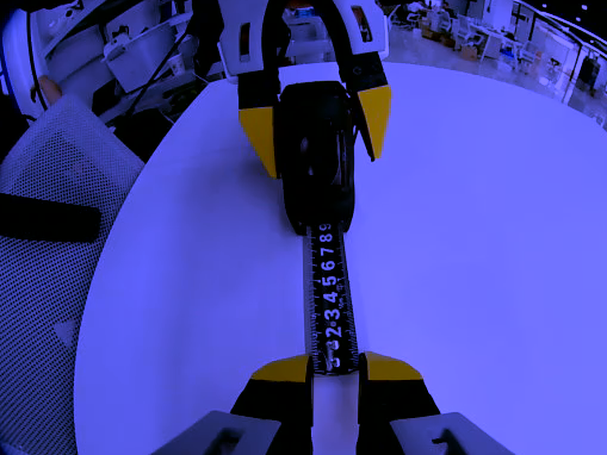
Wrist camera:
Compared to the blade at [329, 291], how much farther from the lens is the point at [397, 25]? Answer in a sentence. The depth gap between the blade at [329, 291] and the farther point at [397, 25] is 331.6 centimeters.
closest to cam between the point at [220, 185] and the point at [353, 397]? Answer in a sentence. Looking at the point at [220, 185] and the point at [353, 397], the camera sits closer to the point at [353, 397].
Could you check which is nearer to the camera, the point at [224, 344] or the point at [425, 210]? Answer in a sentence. Of the point at [425, 210] and the point at [224, 344], the one nearer the lens is the point at [224, 344].
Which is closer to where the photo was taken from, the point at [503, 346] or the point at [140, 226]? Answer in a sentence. In the comparison between the point at [503, 346] and the point at [140, 226], the closer to the camera is the point at [503, 346].
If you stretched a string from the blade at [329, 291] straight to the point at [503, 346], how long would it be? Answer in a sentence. distance from the blade at [329, 291] to the point at [503, 346] is roughly 11.6 centimeters
